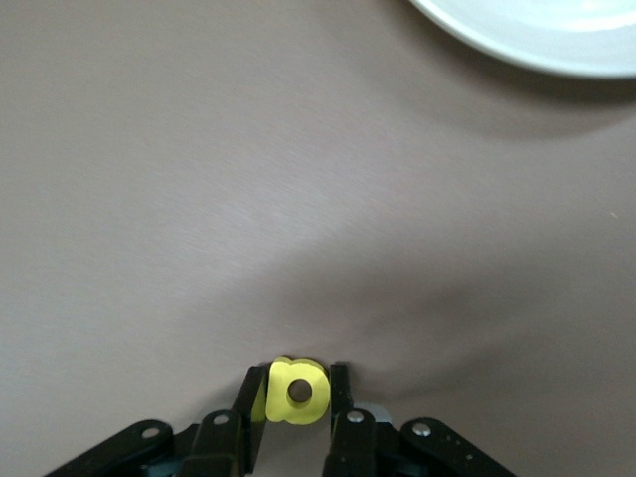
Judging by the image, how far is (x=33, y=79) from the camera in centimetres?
16.9

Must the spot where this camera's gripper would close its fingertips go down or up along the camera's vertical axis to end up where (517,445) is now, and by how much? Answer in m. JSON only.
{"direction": "down", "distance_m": 0.019}

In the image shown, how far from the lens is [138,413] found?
16.3 centimetres

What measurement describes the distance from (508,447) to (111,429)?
6.51 inches

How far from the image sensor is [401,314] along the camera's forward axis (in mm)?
156

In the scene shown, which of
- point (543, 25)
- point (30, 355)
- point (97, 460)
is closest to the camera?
point (97, 460)

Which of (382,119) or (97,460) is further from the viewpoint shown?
(382,119)

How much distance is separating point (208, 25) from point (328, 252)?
0.361 ft

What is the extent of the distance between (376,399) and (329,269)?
0.06 metres

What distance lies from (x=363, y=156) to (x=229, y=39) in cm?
7.6

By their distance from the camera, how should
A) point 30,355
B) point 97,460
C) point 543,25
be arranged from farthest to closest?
point 30,355 > point 543,25 > point 97,460

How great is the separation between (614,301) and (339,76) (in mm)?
143

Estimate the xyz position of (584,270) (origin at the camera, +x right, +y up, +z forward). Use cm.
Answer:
(10.5, -1.1, 15.2)

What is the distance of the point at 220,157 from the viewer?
0.16 metres

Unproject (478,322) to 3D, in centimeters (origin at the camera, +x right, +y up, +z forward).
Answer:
(6.3, -3.2, 15.4)

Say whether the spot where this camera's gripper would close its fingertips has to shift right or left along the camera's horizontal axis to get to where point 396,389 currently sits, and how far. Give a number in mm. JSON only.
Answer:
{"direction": "right", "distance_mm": 41}

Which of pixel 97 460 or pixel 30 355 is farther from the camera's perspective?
pixel 30 355

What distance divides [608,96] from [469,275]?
90mm

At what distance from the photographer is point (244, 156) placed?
0.16 m

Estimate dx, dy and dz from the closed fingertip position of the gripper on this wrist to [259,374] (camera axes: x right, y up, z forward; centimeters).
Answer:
(-1.4, 1.0, -1.1)

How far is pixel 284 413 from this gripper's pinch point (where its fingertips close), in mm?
19

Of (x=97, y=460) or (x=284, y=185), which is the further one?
(x=284, y=185)

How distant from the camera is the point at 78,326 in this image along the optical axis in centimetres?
16.6

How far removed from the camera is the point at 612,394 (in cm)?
15.0

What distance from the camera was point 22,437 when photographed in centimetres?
16.7

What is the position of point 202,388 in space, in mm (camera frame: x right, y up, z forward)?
(-50, -61, 162)

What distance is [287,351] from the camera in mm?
159
